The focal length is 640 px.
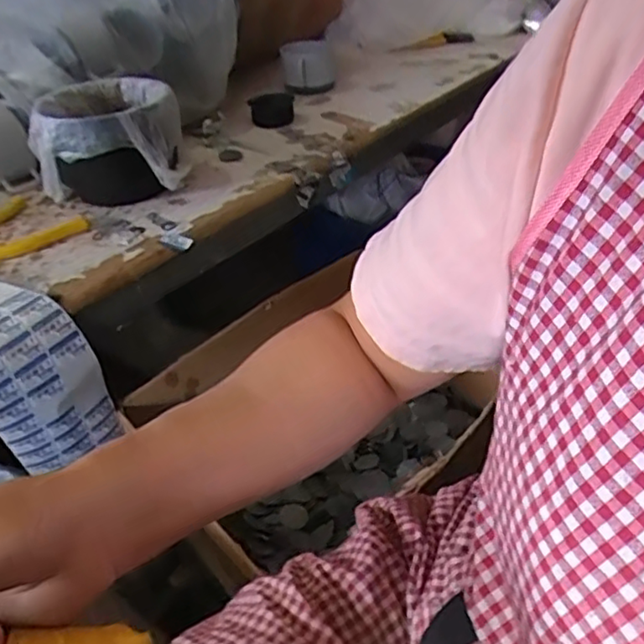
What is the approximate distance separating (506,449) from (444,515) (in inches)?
9.06

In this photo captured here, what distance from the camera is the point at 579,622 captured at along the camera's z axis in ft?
0.78

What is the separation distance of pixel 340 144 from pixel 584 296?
66.6cm

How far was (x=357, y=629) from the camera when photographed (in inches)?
16.27

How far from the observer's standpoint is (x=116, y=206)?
29.48 inches

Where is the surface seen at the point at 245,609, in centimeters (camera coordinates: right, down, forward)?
(-5.2, 19.3, 43.3)

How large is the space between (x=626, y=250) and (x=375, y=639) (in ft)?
0.99

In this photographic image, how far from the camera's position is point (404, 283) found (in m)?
0.35

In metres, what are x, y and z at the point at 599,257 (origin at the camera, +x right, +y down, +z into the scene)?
(0.105, -0.024, 0.243)

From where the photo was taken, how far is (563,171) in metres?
0.25

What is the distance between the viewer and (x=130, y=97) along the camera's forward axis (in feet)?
2.66

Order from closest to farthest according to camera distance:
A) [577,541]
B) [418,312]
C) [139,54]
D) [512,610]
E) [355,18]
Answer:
[577,541]
[512,610]
[418,312]
[139,54]
[355,18]

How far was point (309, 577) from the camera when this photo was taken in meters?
0.44

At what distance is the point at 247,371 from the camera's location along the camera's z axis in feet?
1.28

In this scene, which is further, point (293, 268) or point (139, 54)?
point (293, 268)

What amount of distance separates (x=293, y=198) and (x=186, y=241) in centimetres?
16.9

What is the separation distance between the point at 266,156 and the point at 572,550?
0.71m

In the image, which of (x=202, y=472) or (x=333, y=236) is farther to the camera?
(x=333, y=236)

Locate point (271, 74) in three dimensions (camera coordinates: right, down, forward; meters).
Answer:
(-0.082, -0.401, 1.041)

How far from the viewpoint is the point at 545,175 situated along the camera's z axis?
0.853 feet

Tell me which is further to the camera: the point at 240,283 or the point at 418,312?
the point at 240,283

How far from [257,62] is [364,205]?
57.7cm

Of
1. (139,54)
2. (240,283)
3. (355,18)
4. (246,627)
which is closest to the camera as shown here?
(246,627)
